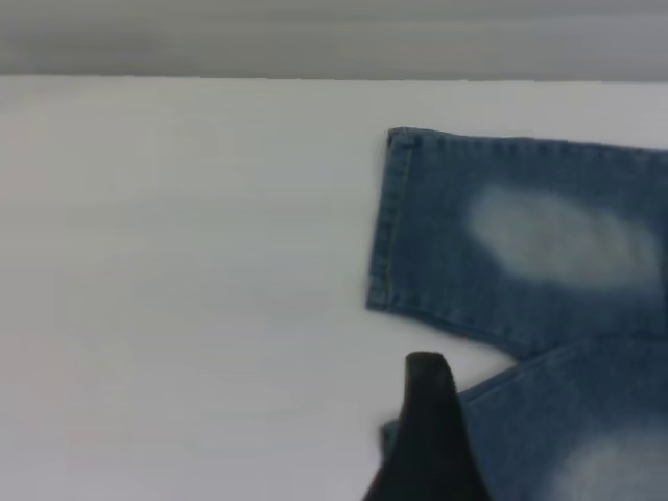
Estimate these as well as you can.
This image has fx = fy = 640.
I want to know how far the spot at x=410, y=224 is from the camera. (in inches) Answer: 22.2 in
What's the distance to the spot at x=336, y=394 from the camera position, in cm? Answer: 48.9 cm
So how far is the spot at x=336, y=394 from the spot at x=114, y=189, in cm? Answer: 27.1 cm
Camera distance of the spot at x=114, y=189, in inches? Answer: 22.5 in
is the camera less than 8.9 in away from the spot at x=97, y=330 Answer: no
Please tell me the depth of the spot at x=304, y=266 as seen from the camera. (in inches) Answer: 21.5 in
